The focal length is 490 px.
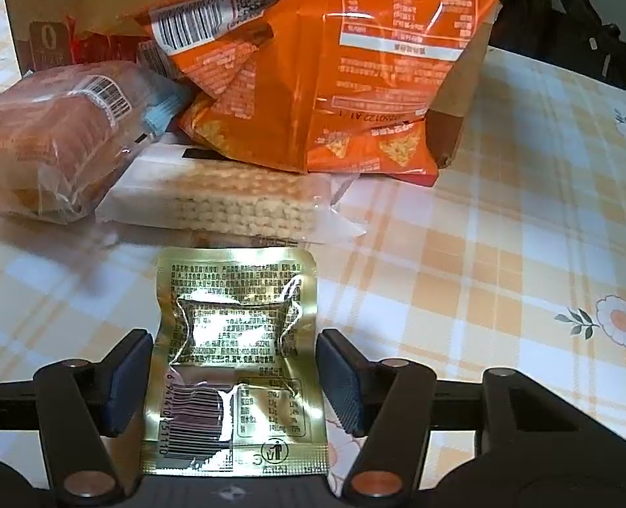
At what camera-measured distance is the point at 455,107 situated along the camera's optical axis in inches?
8.80

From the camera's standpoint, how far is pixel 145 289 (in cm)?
17.8

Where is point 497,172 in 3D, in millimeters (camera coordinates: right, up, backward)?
(105, 43, -258)

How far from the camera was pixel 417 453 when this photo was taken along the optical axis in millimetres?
67

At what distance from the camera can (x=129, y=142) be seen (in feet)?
0.65

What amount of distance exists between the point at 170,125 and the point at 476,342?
17.7 centimetres

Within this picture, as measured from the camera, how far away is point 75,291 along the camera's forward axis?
17.3 cm

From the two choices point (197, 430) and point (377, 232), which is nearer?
point (197, 430)

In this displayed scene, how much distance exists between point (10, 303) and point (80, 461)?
0.14 metres

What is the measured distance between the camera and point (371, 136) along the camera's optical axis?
7.33 inches

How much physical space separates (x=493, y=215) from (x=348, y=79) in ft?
0.39

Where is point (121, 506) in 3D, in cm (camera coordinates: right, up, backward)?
(-2.2, -3.1, -5.1)

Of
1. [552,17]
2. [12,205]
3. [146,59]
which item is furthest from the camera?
[552,17]

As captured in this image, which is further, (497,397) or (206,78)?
(206,78)

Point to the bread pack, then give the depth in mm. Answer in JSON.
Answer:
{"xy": [41, 148], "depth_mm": 156}

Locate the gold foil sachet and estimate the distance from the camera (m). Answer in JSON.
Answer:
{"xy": [238, 368], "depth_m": 0.129}

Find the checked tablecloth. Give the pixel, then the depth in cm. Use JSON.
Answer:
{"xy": [566, 217], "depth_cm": 23.7}

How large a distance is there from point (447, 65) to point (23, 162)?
158 mm

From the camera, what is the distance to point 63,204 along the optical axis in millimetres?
162

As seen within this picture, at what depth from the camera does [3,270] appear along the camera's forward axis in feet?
0.57
